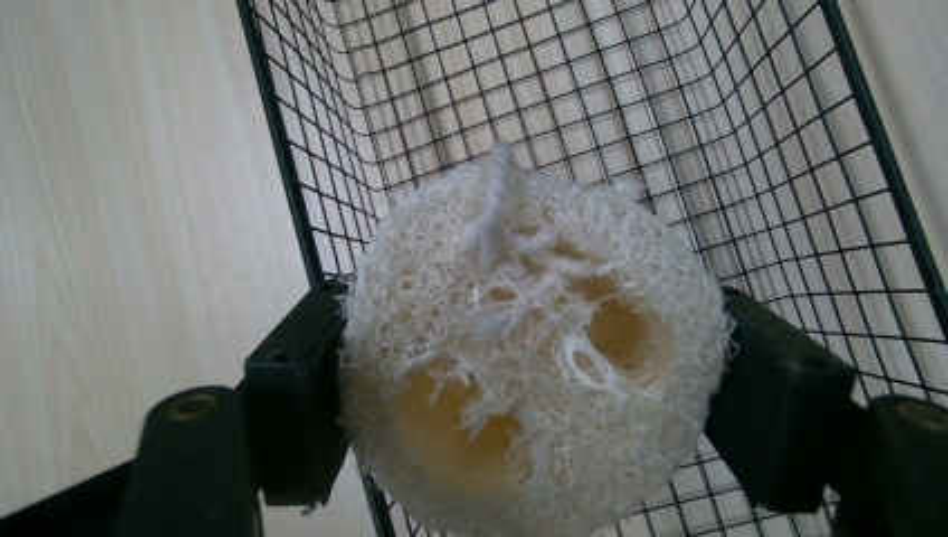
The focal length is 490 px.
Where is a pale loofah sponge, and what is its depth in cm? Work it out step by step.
Position in the image: (537, 330)
Edges: (350, 293), (701, 427)
Size in pixels = sqrt((701 - 350)^2 + (427 - 293)^2) = 376 px
Physical size: about 5.0 cm
Depth = focal length * physical size / size in pixels = 490 * 5.0 / 376 = 6.5 cm
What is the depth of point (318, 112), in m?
0.218
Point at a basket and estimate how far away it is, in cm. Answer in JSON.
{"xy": [691, 101], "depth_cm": 19.4}
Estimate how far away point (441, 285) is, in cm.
6.1
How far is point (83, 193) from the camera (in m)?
0.233
